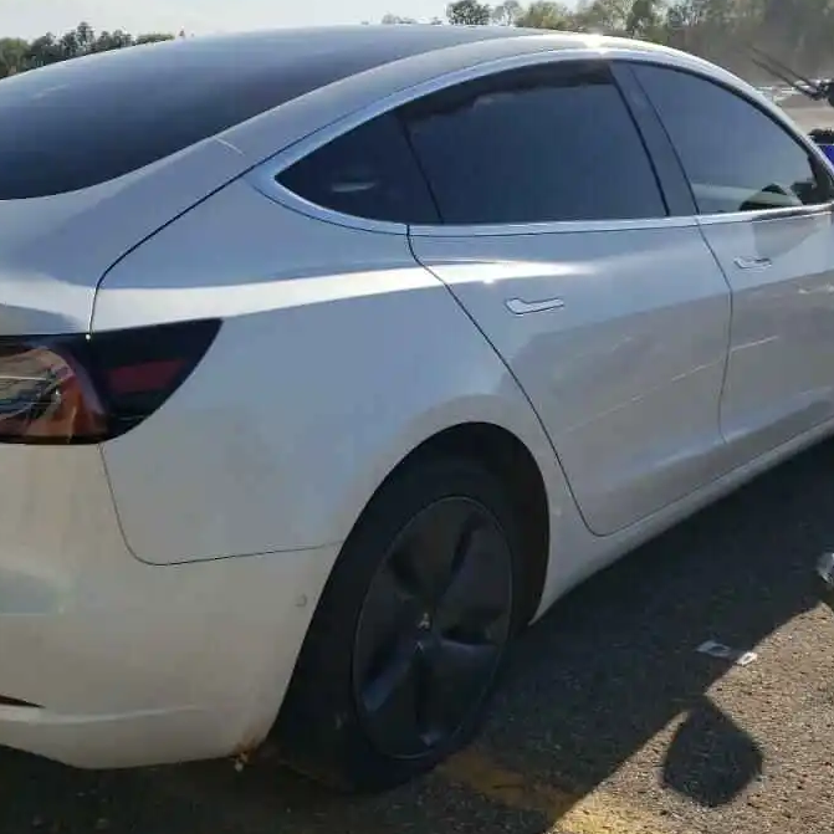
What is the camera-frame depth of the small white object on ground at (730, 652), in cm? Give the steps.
Edge pixels: (698, 644), (757, 660)
Real span across the line of sight ≈ 16.1 cm
Span in pixels = √((757 − 698)² + (660 − 644)²) = 61 px
Focal length ≈ 1290 px
Depth = focal length × real span / span in pixels = 1290 × 16.1 / 61 = 340.5 cm
